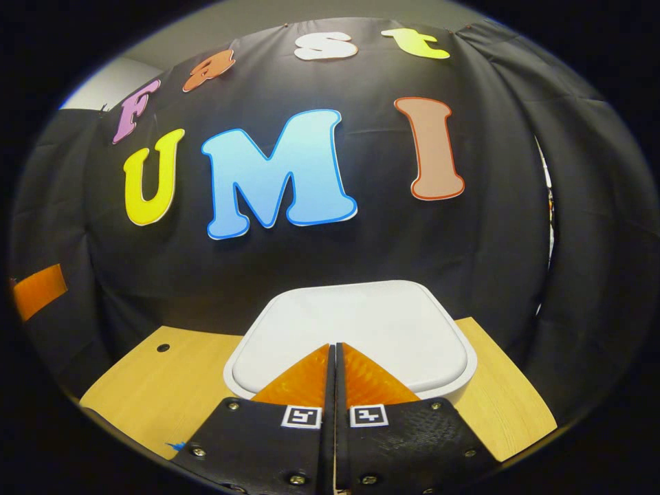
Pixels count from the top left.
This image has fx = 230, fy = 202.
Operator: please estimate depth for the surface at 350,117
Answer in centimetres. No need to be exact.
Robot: 41 centimetres
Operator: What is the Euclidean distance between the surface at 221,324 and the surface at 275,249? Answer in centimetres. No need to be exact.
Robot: 33 centimetres
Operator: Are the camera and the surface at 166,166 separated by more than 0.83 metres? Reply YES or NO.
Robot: NO
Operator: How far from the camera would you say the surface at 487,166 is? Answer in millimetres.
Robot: 416 millimetres
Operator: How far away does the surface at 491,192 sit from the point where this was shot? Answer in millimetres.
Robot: 430 millimetres
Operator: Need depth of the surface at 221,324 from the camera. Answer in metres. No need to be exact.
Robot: 0.55 metres
